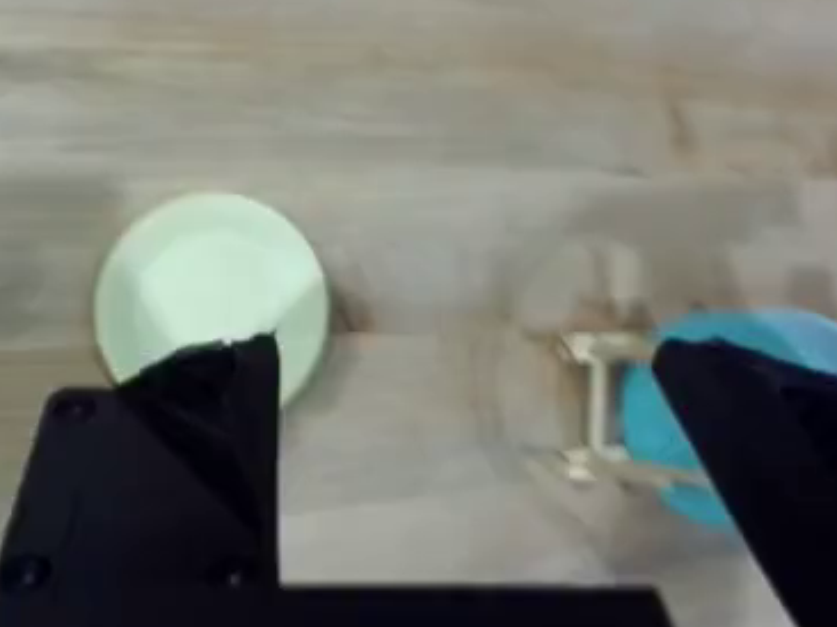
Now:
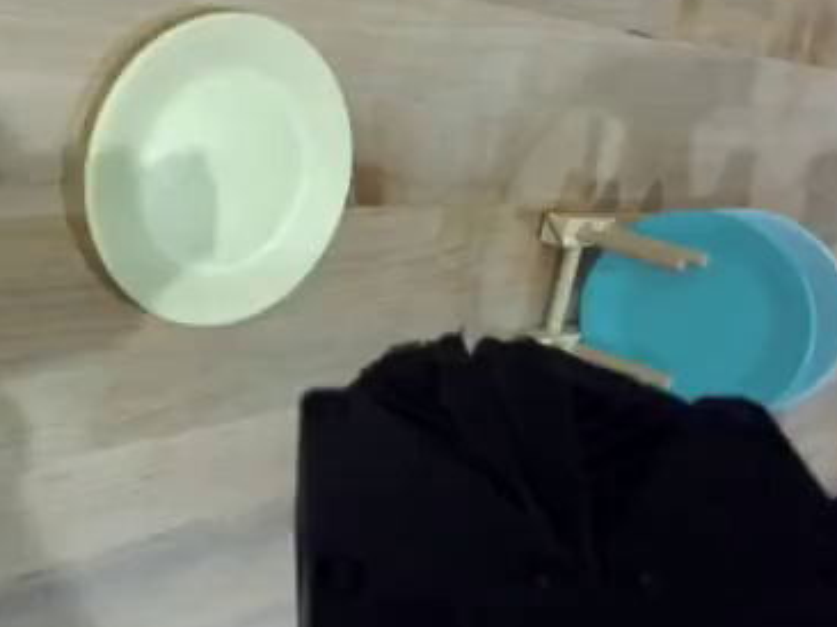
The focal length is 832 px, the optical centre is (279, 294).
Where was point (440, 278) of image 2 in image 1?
[450, 397]
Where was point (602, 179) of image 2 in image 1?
[623, 300]
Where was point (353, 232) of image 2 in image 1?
[347, 358]
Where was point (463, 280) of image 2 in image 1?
[476, 398]
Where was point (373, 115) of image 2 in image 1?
[349, 260]
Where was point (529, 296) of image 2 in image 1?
[558, 412]
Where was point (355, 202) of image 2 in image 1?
[343, 332]
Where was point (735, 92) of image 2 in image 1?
[774, 214]
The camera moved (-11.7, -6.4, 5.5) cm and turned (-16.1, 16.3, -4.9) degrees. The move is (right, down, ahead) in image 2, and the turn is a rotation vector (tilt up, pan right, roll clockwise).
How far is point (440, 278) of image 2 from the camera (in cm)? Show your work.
Same point in image 1: (450, 397)
Lens distortion: small
With the camera's turn undone = (450, 397) rotated by (16.1, -16.3, 4.9) degrees = (211, 164)
Parallax in x = 211 − 440 = -229 px
Pixels from centre = 211 − 279 = -68 px
Depth = (focal length × move right − pixels from centre × move ahead) ÷ parallax = (832 × (-11.7) − (-68) × 5.5) ÷ (-229) = (-9734.4 − (-374)) ÷ (-229) = -9360.4 ÷ (-229) = 40.9 cm
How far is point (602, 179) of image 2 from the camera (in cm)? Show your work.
Same point in image 1: (623, 300)
Lens distortion: small
With the camera's turn undone = (623, 300) rotated by (16.1, -16.3, 4.9) degrees = (383, 86)
Parallax in x = 383 − 602 = -219 px
Pixels from centre = 383 − 279 = 104 px
Depth = (focal length × move right − pixels from centre × move ahead) ÷ parallax = (832 × (-11.7) − 104 × 5.5) ÷ (-219) = (-9734.4 − 572) ÷ (-219) = -10306.4 ÷ (-219) = 47.1 cm
